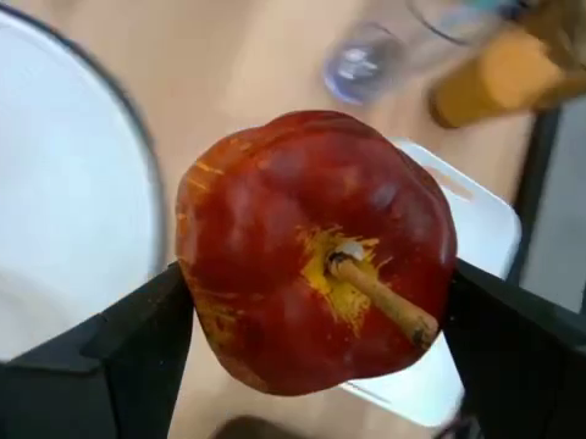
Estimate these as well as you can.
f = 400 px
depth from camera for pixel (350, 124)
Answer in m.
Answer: 0.091 m
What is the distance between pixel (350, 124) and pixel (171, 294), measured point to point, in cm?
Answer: 5.5 cm
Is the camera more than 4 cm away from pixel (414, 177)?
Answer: yes
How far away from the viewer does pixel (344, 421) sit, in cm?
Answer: 36.1 cm
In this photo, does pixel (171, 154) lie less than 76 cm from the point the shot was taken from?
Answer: yes
